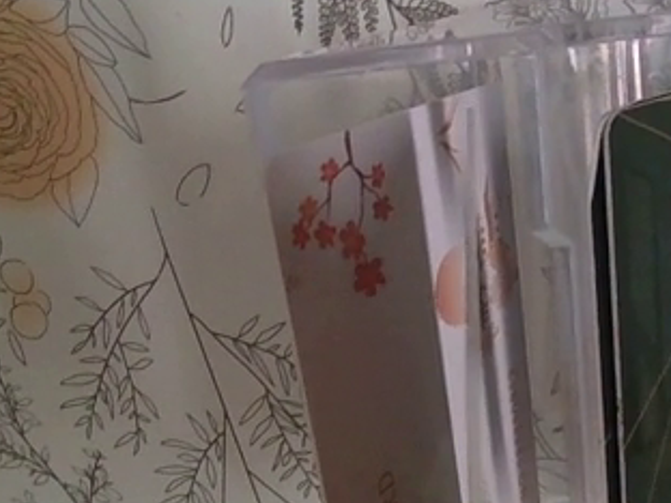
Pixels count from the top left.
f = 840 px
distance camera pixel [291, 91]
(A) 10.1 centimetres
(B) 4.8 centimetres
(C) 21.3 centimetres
(A) 10.1 centimetres
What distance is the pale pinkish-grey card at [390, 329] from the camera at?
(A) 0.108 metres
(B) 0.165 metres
(A) 0.108 metres
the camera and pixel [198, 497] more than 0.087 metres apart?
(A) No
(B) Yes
(B) Yes
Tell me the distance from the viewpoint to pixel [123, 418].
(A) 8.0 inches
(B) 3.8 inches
(A) 8.0 inches
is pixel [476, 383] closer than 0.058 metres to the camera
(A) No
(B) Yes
(A) No
